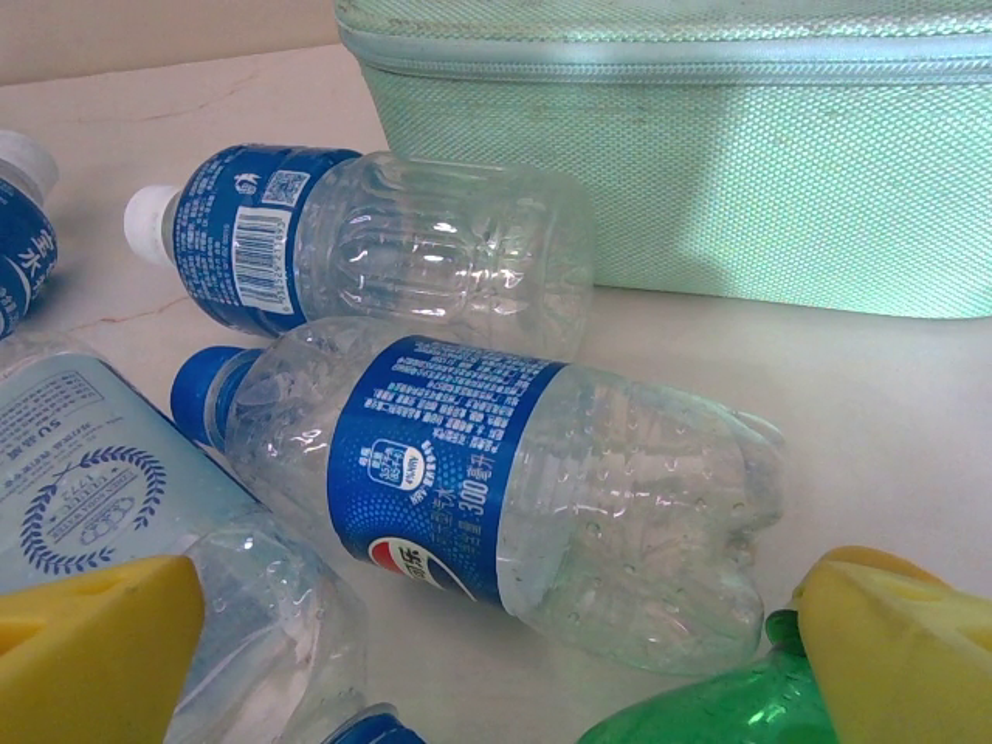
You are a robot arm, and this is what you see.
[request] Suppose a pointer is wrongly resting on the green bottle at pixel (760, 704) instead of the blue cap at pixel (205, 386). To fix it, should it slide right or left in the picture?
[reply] left
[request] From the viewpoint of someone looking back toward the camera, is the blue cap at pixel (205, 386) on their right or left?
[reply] right
